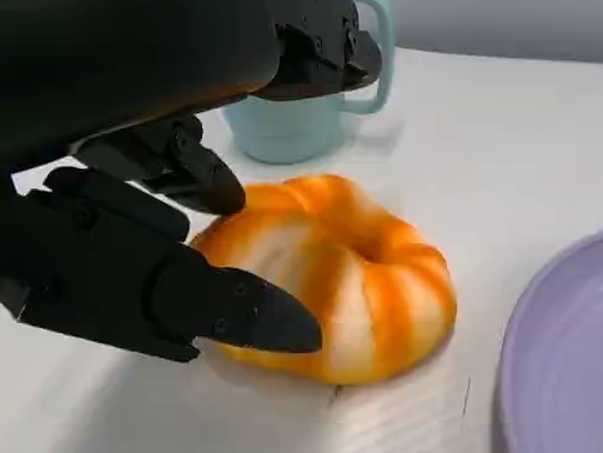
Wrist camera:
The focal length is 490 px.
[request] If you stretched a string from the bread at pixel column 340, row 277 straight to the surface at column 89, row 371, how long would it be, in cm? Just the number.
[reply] 11.3
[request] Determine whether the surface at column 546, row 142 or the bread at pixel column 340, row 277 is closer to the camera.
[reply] bread at pixel column 340, row 277
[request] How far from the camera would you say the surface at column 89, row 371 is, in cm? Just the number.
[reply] 20.2
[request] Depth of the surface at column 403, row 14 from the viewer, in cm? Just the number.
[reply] 43.0
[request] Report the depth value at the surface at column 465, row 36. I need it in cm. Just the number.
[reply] 42.6
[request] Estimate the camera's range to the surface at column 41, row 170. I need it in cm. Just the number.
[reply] 31.8
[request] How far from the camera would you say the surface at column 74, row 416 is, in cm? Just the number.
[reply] 18.7
